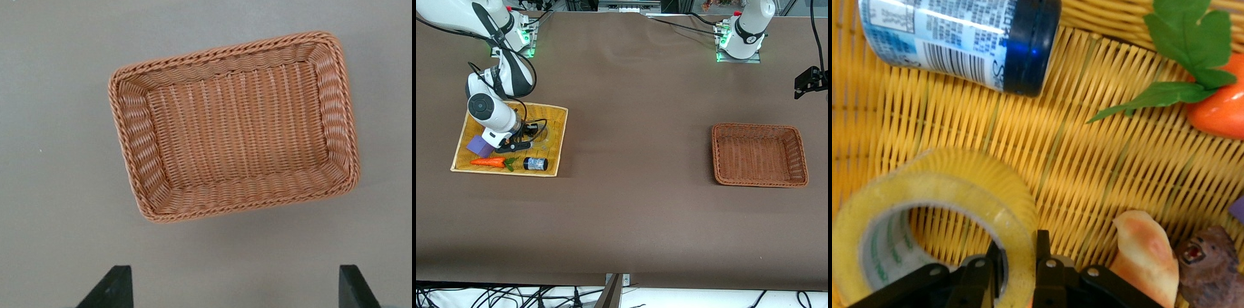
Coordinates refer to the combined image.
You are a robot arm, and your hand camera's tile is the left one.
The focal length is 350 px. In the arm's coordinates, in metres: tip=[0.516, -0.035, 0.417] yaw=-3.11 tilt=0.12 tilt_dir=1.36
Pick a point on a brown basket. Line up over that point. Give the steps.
Brown basket: pixel (239, 201)
Where the gripper would land: (259, 127)
Offset right in the image ≈ -0.033 m
Offset up in the image ≈ -0.108 m
Image right, in the arm's axes = (cos(yaw), sin(yaw)) = (cos(-3.11), sin(-3.11)) = (-1.000, -0.032)
Image up, in the arm's axes = (-sin(yaw), cos(yaw)) = (0.032, -1.000)
Move = offset right × image right + offset up × image up = -0.033 × (-1.000, -0.032) + (-0.108) × (0.032, -1.000) = (0.030, 0.109) m
Goal = tip + move = (0.516, -0.035) + (0.030, 0.109) = (0.546, 0.074) m
Distance to move = √(0.030² + 0.109²) = 0.113 m
Lined up to begin with (within 0.02 m)? 0.113 ≥ 0.02, so no
